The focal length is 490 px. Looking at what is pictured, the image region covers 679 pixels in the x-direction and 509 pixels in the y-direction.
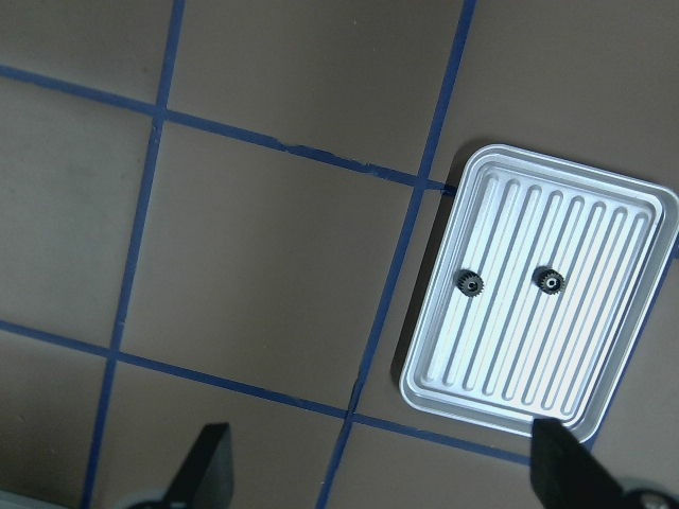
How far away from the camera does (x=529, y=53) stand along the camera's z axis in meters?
0.417

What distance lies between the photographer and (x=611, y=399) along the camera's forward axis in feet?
1.580

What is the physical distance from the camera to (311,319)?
0.474 meters

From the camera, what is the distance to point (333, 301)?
0.469 meters

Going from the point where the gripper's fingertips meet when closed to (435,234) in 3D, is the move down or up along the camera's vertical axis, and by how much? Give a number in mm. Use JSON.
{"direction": "up", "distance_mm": 76}

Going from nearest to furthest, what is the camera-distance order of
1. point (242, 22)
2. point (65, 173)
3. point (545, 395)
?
point (242, 22) → point (65, 173) → point (545, 395)

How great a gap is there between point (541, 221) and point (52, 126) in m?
0.449

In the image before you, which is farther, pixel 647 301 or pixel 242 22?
pixel 647 301

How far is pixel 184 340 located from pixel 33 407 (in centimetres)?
17.9

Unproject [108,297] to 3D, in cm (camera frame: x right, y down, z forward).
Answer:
(-22.5, 4.1, 47.6)

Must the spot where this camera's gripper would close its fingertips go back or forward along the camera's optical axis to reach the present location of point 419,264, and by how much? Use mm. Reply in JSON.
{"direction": "forward", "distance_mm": 299}

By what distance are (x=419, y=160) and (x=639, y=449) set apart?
0.365 meters

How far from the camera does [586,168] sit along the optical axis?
0.426 metres

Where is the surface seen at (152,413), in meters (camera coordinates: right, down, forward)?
(-0.192, 0.161, 0.500)

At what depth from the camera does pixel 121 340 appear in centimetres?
48.5

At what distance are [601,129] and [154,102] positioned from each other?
392mm

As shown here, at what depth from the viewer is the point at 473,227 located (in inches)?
17.65

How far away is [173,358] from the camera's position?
48.7 centimetres

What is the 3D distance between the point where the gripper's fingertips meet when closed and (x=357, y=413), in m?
0.347

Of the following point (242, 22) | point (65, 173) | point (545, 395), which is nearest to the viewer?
point (242, 22)

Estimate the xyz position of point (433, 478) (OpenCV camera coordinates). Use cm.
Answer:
(9.4, 23.0, 50.5)

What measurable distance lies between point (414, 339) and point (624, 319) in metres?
0.199

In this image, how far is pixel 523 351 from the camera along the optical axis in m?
0.472

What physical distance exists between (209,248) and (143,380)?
0.154 metres

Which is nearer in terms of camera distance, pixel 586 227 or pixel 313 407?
pixel 586 227

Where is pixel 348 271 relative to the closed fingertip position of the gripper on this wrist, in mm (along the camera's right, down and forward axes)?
(-5, -41, 302)

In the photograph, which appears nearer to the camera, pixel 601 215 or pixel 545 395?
pixel 601 215
